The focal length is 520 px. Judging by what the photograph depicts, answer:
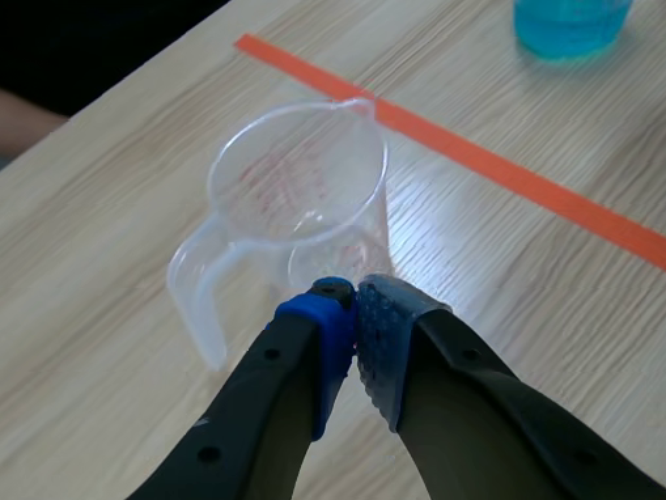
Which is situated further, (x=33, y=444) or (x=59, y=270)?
(x=59, y=270)

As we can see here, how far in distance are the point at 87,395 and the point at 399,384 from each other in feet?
0.874

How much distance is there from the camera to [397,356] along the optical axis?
10.5 centimetres

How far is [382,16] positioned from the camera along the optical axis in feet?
1.512

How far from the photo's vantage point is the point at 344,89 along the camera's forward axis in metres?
0.416

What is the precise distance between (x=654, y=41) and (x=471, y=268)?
23.1 cm

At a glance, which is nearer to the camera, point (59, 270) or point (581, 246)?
point (581, 246)

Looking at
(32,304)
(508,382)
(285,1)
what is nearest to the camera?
(508,382)

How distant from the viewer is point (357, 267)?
312 millimetres

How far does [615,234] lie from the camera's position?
0.298 meters

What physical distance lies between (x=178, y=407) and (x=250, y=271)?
95 millimetres

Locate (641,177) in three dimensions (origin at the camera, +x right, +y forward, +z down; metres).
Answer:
(0.186, 0.317, -0.044)

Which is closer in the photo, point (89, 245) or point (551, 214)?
point (551, 214)

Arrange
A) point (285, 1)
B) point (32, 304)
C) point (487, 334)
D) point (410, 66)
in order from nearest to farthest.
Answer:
point (487, 334) → point (32, 304) → point (410, 66) → point (285, 1)

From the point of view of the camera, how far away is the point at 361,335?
0.123 meters

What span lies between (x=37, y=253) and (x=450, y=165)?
12.24 inches

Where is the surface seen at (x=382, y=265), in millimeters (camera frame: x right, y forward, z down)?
(30, 315, 9)

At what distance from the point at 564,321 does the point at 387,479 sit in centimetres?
12.5

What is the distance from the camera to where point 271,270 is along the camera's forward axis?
1.062ft

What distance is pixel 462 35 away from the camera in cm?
42.5

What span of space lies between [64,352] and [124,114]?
0.230 meters

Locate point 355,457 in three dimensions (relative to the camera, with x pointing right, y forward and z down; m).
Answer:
(0.011, 0.256, 0.105)

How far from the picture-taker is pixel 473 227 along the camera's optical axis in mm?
320
